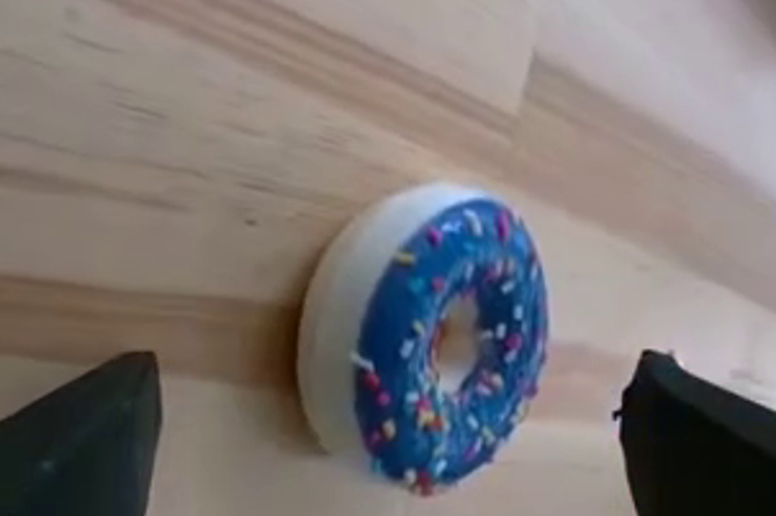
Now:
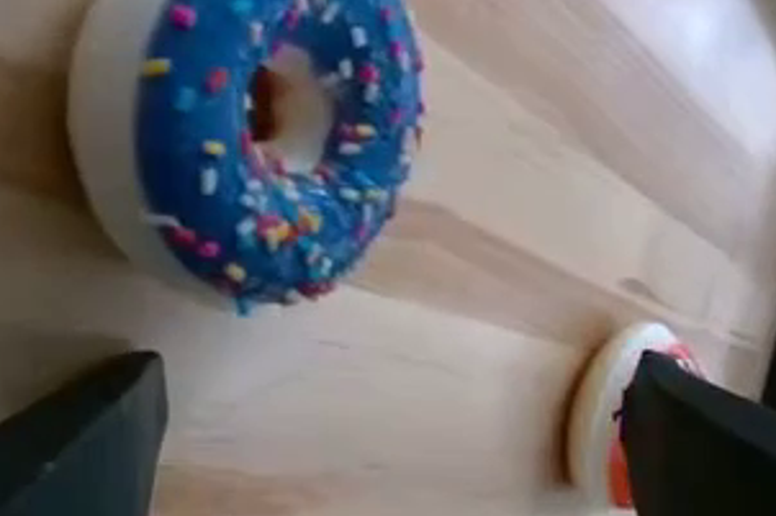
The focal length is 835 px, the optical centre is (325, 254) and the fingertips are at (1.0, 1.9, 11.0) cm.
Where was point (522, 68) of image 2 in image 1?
[643, 221]
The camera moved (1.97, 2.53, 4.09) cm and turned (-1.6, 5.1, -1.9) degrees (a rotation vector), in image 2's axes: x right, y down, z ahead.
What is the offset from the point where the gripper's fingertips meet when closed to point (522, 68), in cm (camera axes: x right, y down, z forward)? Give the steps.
Match in image 1: (643, 221)
Lens distortion: small
Corrected for the turn = (643, 221) rotated by (1.6, -5.1, 1.9) degrees = (562, 208)
Parallax in y = 208 - 68 = 140 px
Pixels from centre = 208 - 254 = -46 px
Depth = (focal length * move down - pixels from centre * move ahead) / parallax = (835 * 2.53 - (-46) * 4.09) / 140 = (2112.55 - (-188.14)) / 140 = 2300.69 / 140 = 16.4 cm
Right of the camera = (x - centre x) * depth / focal length = (522 - 325) * 16.4 / 835 = 3.9 cm
Down from the camera = (y - centre y) * depth / focal length = (68 - 254) * 16.4 / 835 = -3.7 cm
Offset = (right, down, depth) - fingertips = (3.9, -3.7, 16.4) - (1.0, 1.9, 11.0) = (2.9, -5.6, 5.4) cm
Would closing now pinch that exact spot? no
